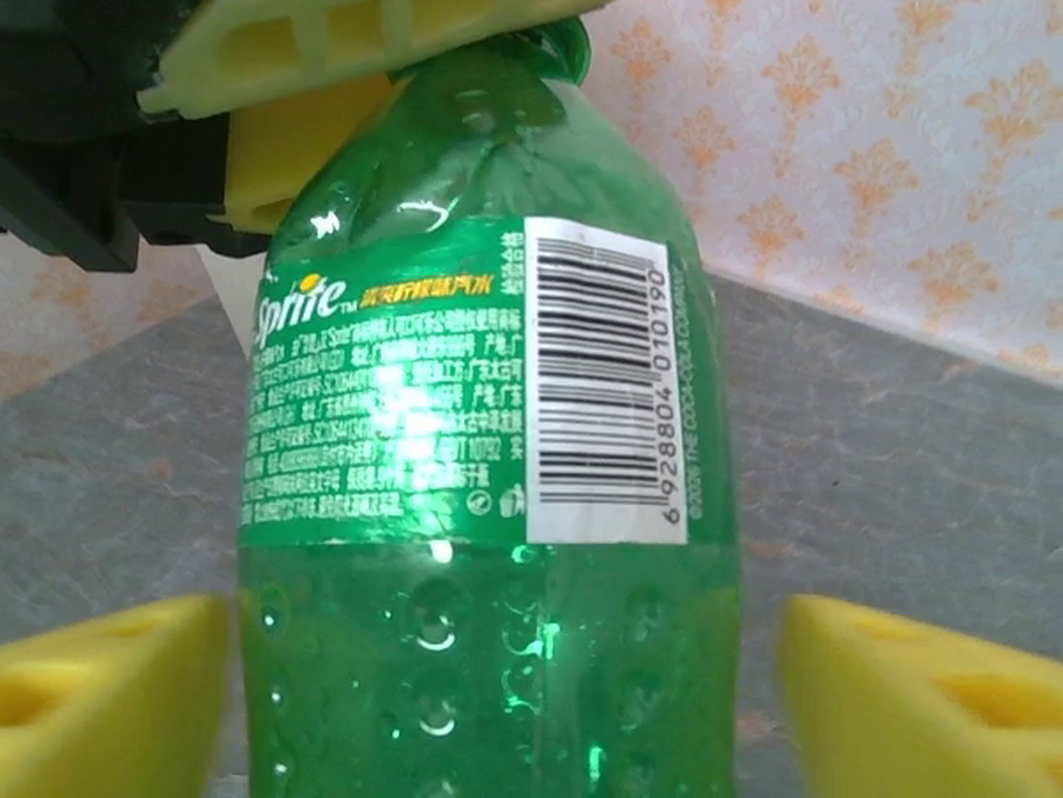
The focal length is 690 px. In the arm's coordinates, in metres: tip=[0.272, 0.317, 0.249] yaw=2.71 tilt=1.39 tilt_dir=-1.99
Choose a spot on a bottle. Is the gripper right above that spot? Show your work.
Bottle: at (482, 482)
Where the gripper would land: (507, 628)
Gap right in the picture ~ -0.001 m
Gap up in the picture ~ -0.006 m, after correcting for the viewing angle (in raw pixels, the point is above the landing spot)
Picture right, in the arm's axes = (cos(yaw), sin(yaw)) = (cos(2.71), sin(2.71)) = (-0.908, 0.418)
Picture up, in the arm's axes = (-sin(yaw), cos(yaw)) = (-0.418, -0.908)
Move = gap right * picture right + gap up * picture up = -0.001 * (-0.908, 0.418) + (-0.006) * (-0.418, -0.908) = (0.003, 0.005) m
Target = tip + move = (0.272, 0.317) + (0.003, 0.005) = (0.275, 0.322) m
Distance to move = sqrt(0.003**2 + 0.005**2) = 0.006 m
Lined up (within 0.02 m)? 0.006 < 0.02, so yes
